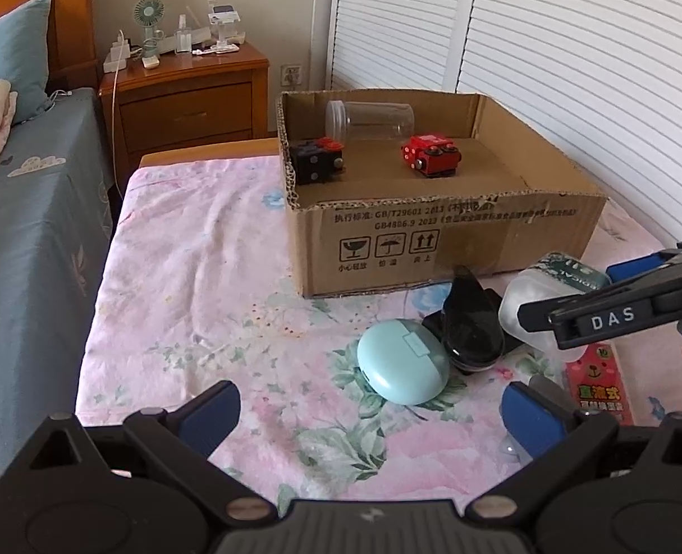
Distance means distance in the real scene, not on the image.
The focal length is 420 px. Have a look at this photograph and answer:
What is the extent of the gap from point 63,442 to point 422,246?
9.76 inches

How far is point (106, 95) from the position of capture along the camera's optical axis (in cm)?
89.4

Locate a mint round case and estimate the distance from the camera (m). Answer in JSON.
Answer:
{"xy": [403, 361], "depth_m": 0.237}

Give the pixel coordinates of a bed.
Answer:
(0, 223)

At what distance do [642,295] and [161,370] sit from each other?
0.270m

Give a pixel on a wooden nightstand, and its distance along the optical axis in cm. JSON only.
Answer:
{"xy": [186, 95], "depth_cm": 101.0}

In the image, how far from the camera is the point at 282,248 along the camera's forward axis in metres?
0.339

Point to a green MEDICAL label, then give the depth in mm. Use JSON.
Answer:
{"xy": [555, 275], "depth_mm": 251}

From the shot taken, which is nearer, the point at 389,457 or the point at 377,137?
the point at 389,457

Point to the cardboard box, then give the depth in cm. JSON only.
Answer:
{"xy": [432, 246], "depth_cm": 28.6}

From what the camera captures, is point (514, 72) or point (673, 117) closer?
point (673, 117)

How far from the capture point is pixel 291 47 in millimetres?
1416

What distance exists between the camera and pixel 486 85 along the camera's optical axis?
74.9 cm

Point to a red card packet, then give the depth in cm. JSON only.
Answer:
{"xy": [598, 387], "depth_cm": 23.4}

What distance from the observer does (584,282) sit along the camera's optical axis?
24.7 cm

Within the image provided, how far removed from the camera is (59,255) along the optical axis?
532mm

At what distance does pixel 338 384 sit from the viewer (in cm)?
24.9

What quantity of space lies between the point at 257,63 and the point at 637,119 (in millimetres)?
938

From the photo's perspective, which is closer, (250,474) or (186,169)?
(250,474)

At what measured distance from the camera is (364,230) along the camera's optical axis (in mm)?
264

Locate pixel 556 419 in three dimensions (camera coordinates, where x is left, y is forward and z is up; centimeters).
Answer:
(-5.7, 9.6, -3.8)

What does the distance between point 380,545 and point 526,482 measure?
1.18 inches

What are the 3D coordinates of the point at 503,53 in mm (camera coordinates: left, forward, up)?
(-305, 679, 434)
